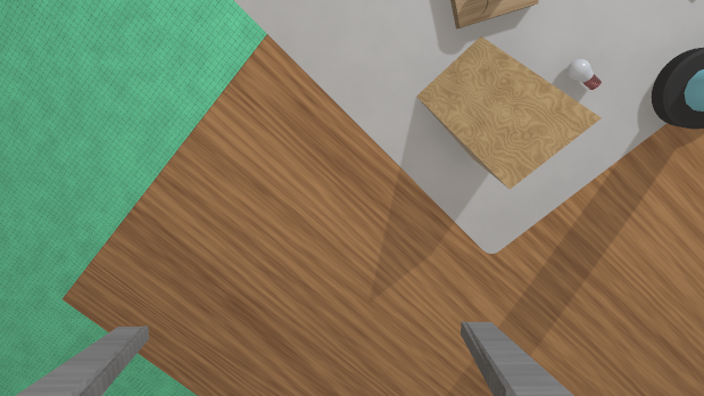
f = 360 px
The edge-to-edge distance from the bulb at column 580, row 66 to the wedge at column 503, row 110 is 4.1 centimeters.
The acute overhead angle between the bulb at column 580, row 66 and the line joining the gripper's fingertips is 40°.
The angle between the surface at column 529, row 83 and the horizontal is 48°.
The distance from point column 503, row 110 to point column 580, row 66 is 11.6 centimeters.
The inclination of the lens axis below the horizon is 69°.
